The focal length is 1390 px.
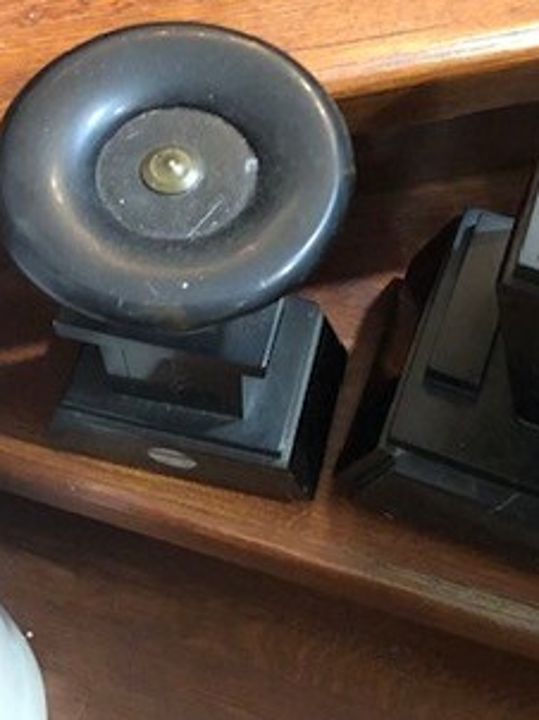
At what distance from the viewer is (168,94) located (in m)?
0.58

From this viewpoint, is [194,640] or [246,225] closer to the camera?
[246,225]

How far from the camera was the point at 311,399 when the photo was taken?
2.62ft

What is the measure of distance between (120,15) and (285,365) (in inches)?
8.6

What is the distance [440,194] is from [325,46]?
282 millimetres

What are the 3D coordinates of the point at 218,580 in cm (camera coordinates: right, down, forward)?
(-3, 15, 98)

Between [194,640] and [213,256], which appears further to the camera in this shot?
[194,640]

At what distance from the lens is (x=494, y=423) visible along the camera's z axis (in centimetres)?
74

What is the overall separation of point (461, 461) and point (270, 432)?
107mm

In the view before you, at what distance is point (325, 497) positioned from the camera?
0.83 meters

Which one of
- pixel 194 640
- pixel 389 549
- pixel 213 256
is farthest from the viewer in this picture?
pixel 194 640

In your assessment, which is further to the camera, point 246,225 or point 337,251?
point 337,251

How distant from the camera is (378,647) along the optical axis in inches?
37.6

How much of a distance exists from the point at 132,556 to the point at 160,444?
0.73 feet

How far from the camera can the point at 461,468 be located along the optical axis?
0.74 meters

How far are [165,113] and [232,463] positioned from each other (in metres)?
0.26

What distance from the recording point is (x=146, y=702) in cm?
95

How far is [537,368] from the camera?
663 mm

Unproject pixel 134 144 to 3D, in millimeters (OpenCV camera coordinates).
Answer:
(-56, -90, 578)

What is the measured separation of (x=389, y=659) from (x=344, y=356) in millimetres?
229

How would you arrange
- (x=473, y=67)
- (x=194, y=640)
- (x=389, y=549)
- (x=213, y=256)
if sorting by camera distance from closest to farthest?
1. (x=213, y=256)
2. (x=473, y=67)
3. (x=389, y=549)
4. (x=194, y=640)

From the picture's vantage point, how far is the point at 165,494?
0.84 metres

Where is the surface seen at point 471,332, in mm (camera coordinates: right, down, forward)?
(108, -15, 745)
